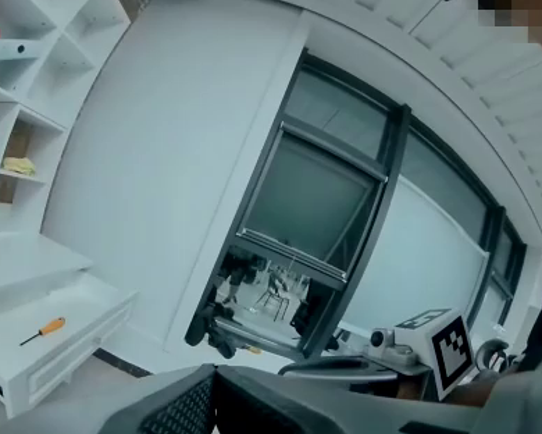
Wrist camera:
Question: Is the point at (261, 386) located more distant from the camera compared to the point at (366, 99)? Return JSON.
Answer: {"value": false}

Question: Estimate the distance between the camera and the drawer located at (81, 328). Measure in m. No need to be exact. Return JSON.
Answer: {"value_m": 0.3}

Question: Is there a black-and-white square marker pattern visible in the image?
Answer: Yes, there is.

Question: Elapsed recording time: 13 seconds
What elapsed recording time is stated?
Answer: The stated elapsed recording time is 13 seconds.

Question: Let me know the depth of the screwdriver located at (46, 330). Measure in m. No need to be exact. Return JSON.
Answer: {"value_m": 0.3}

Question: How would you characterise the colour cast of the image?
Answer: The image has a cool, slightly bluish-green cast.

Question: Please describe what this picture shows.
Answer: The picture shows a tilted wide-angle view of a room with white furniture on the left, a pale wall, dark-framed windows, and a gripper along the bottom edge.

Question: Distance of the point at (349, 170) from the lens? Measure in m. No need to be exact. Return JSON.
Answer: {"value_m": 1.6}

